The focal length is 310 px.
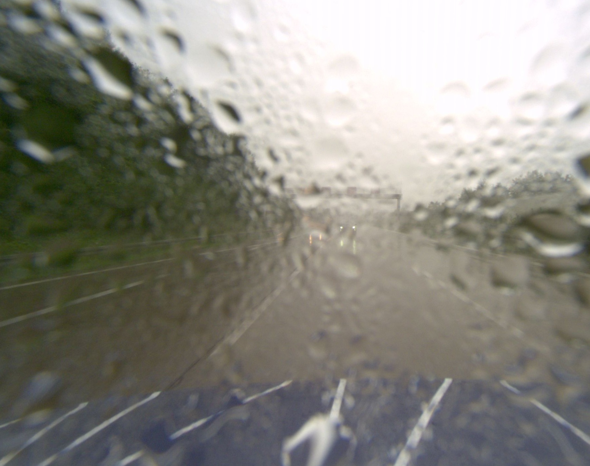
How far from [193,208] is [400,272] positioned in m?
29.0

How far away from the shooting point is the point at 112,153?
31.5 metres

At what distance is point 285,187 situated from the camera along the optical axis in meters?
53.2

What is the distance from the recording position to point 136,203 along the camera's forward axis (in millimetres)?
22410

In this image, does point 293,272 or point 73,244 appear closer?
point 293,272

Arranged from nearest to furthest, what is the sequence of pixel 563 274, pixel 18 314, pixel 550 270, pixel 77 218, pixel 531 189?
pixel 18 314 < pixel 563 274 < pixel 550 270 < pixel 77 218 < pixel 531 189

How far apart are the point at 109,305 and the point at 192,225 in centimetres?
2350

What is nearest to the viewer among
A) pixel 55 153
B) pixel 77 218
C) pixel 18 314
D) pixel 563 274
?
pixel 18 314

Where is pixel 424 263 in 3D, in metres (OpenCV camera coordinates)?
(4.99, 1.16, 11.25)

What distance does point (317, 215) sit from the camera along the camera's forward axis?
10397 millimetres

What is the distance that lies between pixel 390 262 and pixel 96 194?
59.2 ft

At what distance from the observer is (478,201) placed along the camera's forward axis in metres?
66.5

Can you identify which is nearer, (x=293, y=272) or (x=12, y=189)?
(x=293, y=272)

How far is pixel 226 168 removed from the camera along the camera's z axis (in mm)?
69149

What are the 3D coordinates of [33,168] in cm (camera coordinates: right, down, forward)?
(-1277, -325, 1783)

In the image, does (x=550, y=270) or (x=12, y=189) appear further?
(x=12, y=189)

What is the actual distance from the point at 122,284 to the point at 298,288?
5.42 m

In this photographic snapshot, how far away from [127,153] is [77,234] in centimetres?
1645

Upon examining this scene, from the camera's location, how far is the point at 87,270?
13.0m

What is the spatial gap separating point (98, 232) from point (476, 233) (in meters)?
22.4

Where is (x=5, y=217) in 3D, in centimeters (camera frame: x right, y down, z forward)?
(-1246, -73, 1599)

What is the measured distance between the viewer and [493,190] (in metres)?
58.2

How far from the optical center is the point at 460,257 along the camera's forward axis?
40.8 feet
